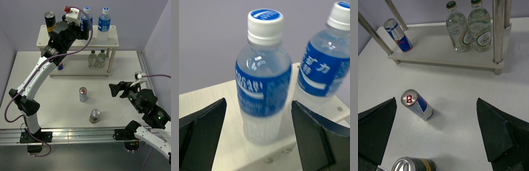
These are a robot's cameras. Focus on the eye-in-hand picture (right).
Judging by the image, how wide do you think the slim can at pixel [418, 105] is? Best guess: 4.9 cm.
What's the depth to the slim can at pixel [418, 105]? Its depth is about 38.8 cm.
